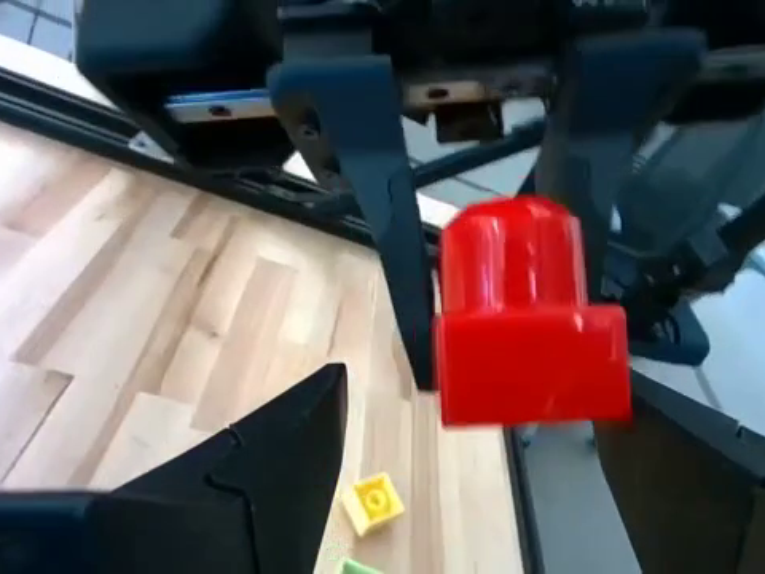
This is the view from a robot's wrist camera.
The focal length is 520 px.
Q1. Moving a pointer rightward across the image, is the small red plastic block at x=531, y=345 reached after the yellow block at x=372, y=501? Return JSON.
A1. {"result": "yes"}

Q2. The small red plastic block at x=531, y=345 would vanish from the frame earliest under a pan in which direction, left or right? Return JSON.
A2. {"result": "left"}

